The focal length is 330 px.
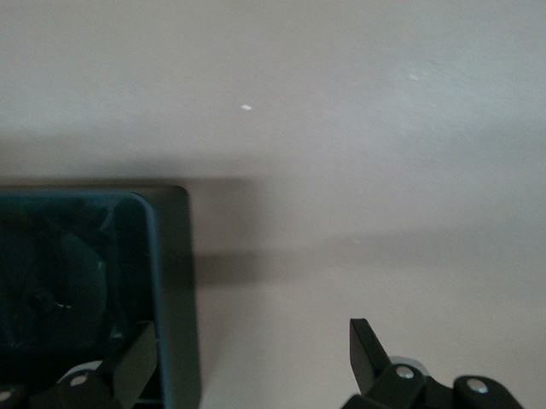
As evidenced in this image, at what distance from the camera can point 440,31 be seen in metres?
0.256

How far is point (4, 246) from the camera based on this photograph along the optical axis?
28.8 centimetres

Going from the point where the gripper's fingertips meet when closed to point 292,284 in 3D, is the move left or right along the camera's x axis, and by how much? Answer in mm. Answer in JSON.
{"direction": "right", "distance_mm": 26}

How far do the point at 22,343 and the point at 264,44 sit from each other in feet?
1.143

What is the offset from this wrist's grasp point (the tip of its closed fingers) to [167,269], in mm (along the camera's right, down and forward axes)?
(-62, -17, 59)

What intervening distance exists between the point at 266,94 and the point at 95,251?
7.93 inches

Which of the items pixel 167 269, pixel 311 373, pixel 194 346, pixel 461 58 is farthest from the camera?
pixel 311 373

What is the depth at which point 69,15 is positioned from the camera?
0.875 feet

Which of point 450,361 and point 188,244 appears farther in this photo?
point 450,361

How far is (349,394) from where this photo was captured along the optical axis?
0.319 m

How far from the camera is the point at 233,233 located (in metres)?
0.295

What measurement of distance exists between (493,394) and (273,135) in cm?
22.6

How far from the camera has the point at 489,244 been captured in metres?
0.286

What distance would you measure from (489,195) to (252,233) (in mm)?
205

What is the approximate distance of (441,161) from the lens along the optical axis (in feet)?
0.900

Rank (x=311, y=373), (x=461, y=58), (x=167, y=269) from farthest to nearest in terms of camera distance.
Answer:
1. (x=311, y=373)
2. (x=461, y=58)
3. (x=167, y=269)

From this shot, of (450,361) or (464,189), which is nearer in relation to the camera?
(464,189)

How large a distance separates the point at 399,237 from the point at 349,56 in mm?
157

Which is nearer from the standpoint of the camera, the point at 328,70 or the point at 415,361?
the point at 328,70

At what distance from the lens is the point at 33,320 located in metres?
0.304

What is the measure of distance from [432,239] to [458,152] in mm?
77

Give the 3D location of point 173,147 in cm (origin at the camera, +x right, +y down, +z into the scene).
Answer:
(-8.7, -5.0, 28.4)

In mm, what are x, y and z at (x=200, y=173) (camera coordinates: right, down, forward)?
(-65, -28, 286)

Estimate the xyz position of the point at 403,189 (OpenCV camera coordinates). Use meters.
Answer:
(0.110, -0.014, 0.280)

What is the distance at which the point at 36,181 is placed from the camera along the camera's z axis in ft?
0.963

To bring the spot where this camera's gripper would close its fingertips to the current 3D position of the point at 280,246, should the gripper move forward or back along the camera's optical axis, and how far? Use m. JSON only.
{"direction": "forward", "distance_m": 0.131}

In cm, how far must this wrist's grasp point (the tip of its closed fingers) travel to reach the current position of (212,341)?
17.4
